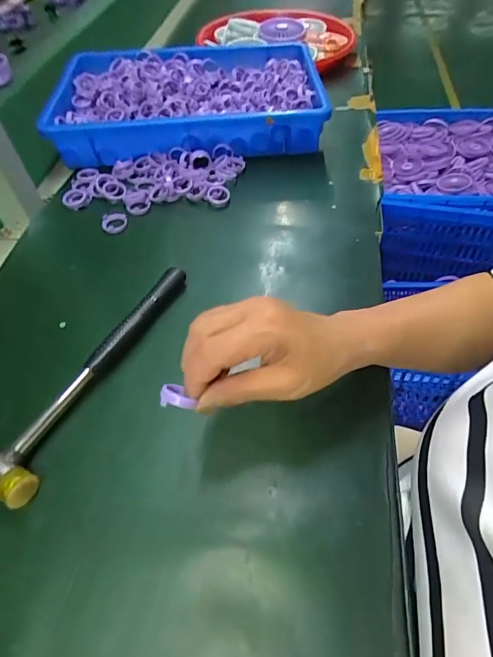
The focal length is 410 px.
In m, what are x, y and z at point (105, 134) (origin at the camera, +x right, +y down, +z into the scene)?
(-0.170, -0.234, 0.508)

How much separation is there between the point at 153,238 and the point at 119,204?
0.179 ft

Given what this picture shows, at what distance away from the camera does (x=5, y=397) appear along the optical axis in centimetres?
59.0

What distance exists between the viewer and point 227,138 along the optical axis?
1.704 ft

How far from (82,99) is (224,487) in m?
0.547

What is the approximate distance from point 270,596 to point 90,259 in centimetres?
43.7

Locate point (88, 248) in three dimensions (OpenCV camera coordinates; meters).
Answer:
(-0.198, -0.101, 0.526)

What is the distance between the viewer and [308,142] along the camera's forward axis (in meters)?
0.536

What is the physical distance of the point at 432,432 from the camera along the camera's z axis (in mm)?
253

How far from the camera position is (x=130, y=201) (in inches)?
19.46

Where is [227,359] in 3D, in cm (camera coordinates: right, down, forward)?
(-1.1, 1.9, 24.2)

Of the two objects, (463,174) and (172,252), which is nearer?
(172,252)

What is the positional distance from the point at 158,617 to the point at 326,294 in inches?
11.79

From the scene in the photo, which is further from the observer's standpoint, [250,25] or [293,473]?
[250,25]

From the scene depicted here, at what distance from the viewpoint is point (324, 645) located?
0.243m

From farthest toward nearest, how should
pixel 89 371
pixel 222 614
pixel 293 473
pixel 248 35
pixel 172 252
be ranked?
pixel 248 35 > pixel 172 252 > pixel 89 371 > pixel 293 473 > pixel 222 614

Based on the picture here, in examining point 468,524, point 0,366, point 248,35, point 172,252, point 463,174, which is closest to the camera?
point 468,524

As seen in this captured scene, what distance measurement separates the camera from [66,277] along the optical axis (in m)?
0.551

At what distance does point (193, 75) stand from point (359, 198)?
0.312 m

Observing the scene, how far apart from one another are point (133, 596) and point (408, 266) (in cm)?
111.1

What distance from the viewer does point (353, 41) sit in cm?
72.7

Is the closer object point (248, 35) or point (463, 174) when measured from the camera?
point (248, 35)

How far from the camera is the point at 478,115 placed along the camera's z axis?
128.8 centimetres
